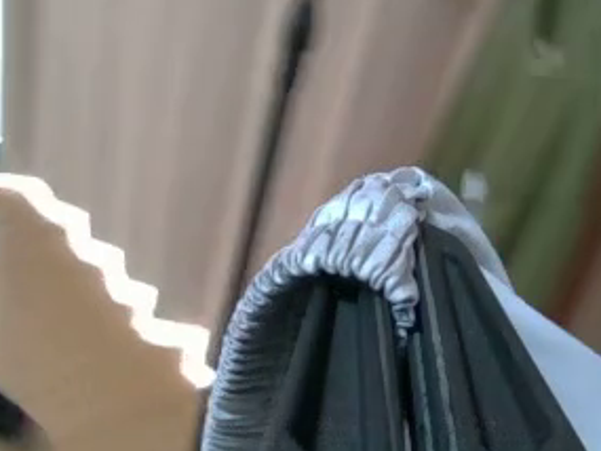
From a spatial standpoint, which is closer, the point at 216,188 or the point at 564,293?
the point at 564,293

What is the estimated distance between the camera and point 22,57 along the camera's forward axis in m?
1.494

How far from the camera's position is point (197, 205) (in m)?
1.238

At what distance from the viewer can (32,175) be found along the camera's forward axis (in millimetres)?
1671

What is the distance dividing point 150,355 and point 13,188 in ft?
2.203

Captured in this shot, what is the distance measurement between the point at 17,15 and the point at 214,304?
28.12 inches

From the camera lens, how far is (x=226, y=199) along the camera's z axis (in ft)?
3.857

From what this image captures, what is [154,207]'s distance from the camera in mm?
1336

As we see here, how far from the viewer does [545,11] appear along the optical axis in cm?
75.1

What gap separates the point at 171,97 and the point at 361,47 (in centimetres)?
39.0

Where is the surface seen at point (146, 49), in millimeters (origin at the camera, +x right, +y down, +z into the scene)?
(-254, -293, 1185)

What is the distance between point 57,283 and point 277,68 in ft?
2.682

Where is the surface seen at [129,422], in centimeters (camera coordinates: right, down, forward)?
(-30.8, 35.9, 124.2)

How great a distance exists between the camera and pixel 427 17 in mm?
846

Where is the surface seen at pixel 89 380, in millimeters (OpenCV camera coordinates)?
(-400, 297, 1317)

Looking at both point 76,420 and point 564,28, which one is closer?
point 564,28

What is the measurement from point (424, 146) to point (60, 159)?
3.024 feet

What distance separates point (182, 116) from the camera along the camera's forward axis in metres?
1.176

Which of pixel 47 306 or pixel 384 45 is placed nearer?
pixel 384 45

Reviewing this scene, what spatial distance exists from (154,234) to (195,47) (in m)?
0.424

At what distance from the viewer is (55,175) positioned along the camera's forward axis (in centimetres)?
158.3
